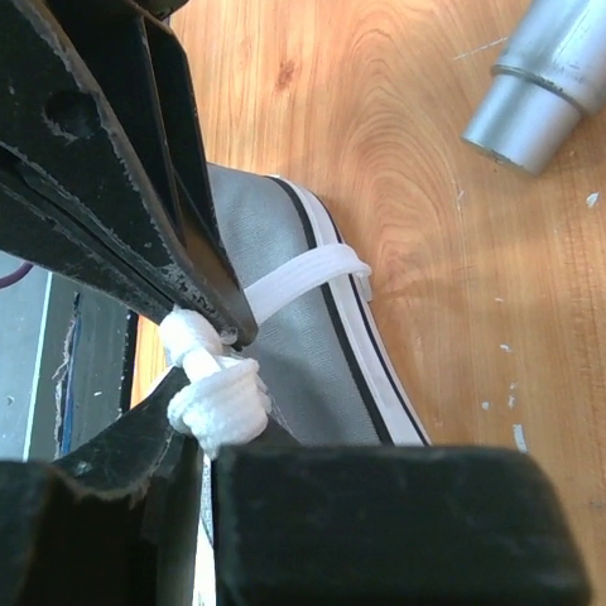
The knot at <219, 409> stays where it is. Does the silver cylinder at <580, 38> need to be moved left or right to reach it? -> Left.
Starting at the knot at <219, 409> in the picture, would you move down or up to reach the silver cylinder at <580, 38>? -> Up.
moving the gripper 3 centimetres forward: do the fingertips end up short of the silver cylinder at <580, 38>? Return a boolean. -> True
